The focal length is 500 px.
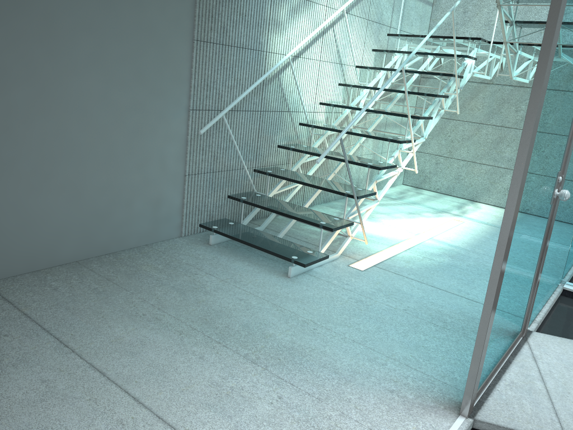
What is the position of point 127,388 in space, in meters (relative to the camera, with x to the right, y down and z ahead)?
(-0.53, 0.64, 1.67)

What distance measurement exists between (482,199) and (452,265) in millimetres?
2243

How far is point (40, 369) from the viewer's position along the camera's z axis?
171cm

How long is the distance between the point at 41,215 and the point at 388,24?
352 cm

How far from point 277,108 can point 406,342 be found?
2037mm

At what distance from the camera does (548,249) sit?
2.34m

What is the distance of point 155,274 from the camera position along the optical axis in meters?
2.57

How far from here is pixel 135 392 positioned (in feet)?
5.40

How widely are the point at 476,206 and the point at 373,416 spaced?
379 centimetres

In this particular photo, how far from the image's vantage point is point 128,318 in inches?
83.0

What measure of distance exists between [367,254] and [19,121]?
213 centimetres

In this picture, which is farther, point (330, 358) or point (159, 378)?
point (330, 358)

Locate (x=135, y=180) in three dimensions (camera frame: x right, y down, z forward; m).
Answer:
(-0.86, -0.10, 2.80)

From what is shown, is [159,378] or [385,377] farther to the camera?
[385,377]

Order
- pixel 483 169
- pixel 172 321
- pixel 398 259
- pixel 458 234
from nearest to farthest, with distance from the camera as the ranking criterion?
pixel 172 321 → pixel 398 259 → pixel 458 234 → pixel 483 169

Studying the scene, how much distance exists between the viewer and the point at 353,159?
10.7ft

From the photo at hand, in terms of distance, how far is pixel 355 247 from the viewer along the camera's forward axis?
3.36 m

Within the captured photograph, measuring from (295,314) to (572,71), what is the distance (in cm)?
151

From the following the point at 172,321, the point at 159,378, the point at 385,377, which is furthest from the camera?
the point at 172,321

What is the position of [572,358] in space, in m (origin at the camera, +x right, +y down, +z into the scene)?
(1.27, 0.71, 2.20)

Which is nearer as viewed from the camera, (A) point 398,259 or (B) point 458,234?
(A) point 398,259

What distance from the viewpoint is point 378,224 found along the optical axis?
3.96 metres

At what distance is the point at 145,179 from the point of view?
2.86 metres
